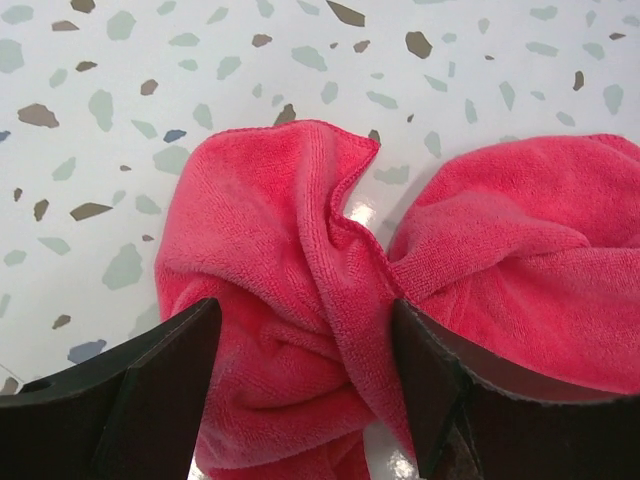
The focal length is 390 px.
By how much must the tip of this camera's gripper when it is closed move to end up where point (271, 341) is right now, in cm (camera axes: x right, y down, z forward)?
(-1.3, 1.4, 0.2)

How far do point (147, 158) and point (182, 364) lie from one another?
0.122m

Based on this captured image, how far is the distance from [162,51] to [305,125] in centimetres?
9.7

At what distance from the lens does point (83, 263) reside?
0.579 feet

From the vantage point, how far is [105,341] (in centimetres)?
16.9

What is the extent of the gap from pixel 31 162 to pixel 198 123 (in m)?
0.082

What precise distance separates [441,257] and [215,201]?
3.66 inches

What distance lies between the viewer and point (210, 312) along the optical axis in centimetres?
13.7

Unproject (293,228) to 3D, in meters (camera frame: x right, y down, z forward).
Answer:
(-0.014, -0.006, 0.161)

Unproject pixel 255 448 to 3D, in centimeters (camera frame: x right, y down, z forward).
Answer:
(-2.5, 7.4, 13.9)

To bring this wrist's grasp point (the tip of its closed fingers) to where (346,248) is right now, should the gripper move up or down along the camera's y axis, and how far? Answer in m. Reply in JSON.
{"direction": "up", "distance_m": 0.022}

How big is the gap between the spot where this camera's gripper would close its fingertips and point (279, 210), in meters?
0.044

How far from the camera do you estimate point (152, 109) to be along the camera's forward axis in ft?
0.654

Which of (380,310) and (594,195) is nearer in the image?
(380,310)

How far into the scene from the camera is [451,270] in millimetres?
152

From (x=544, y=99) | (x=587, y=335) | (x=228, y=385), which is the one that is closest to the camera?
(x=228, y=385)

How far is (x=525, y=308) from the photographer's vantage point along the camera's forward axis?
169mm

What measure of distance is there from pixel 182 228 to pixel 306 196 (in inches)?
2.01

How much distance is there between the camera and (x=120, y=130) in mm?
195

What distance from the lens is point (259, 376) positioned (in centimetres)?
14.2

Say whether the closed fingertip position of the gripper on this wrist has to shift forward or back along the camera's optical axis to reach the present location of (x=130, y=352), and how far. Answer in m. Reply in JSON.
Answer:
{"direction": "back", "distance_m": 0.057}

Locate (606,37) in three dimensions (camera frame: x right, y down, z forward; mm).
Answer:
(170, -125, 234)

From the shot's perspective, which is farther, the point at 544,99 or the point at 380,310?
the point at 544,99

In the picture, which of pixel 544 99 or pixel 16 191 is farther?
pixel 544 99

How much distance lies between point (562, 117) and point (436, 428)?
19.9cm

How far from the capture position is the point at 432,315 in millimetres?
158

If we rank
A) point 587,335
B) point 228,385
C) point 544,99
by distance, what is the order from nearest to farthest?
point 228,385 → point 587,335 → point 544,99
